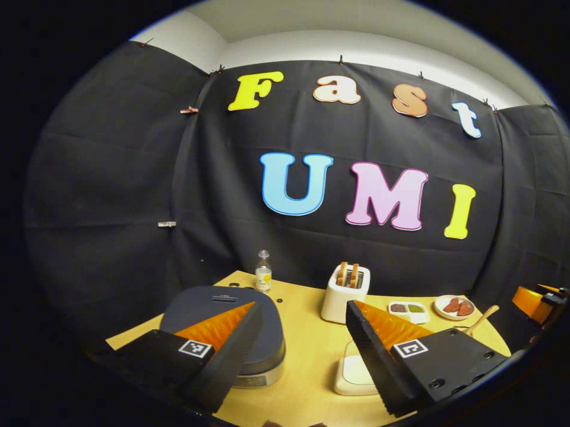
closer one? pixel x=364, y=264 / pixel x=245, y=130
pixel x=364, y=264
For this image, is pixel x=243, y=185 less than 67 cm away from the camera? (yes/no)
No.
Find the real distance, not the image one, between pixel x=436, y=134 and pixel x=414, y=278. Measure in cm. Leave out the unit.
76.0
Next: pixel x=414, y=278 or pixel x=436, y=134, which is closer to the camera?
pixel x=436, y=134
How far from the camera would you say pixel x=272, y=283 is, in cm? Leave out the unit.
77.9
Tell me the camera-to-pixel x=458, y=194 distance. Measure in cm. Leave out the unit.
53.8
